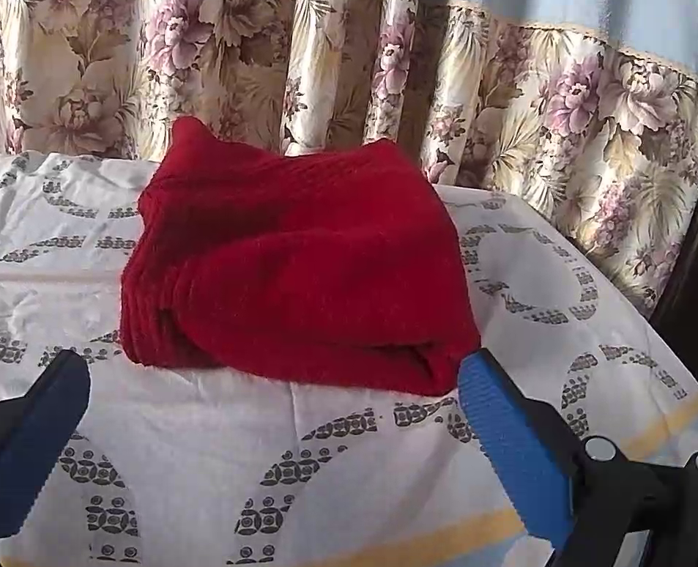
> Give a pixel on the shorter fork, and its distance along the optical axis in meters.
I don't see a shorter fork.
> Compute the depth of the patterned tablecloth located at x=196, y=463 in camera coordinates. Answer in a sentence.
The distance from the camera to the patterned tablecloth located at x=196, y=463 comes out to 0.196 m.
> depth from camera for the spot at pixel x=247, y=442
Answer in a sentence.
From where the picture was taken, the spot at pixel x=247, y=442 is about 0.214 m away.
> Point to a red knit garment, then give the depth in meters.
x=299, y=272, 0.228 m
> Could you work out the distance between the spot at pixel x=574, y=67 and the spot at pixel x=634, y=172? Answer in a sentence.
From the spot at pixel x=574, y=67 to the spot at pixel x=634, y=172 it is 0.183 m.
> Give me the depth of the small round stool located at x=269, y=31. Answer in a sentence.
This image doesn't seem to have a small round stool in it.
